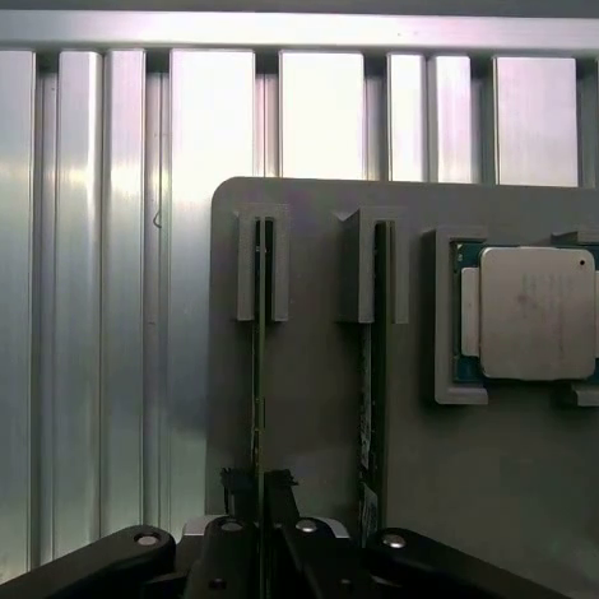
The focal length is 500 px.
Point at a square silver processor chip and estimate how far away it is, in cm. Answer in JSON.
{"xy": [538, 315], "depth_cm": 15.8}
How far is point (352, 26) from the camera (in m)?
0.18
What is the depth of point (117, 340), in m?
0.18
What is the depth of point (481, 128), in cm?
18.4
